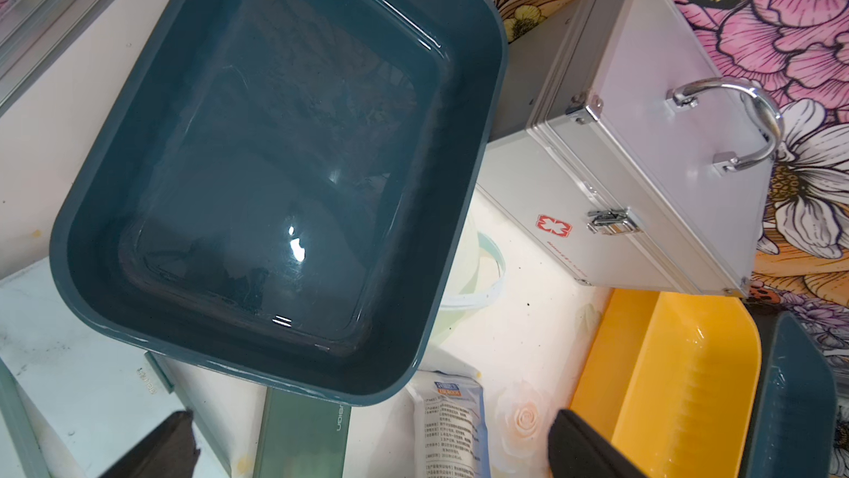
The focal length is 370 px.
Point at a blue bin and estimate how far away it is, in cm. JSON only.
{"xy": [262, 216], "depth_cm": 30.7}
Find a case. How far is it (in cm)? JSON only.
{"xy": [625, 163], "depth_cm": 27.6}
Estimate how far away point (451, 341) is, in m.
0.38
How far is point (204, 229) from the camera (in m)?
0.29
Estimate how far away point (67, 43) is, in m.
0.27
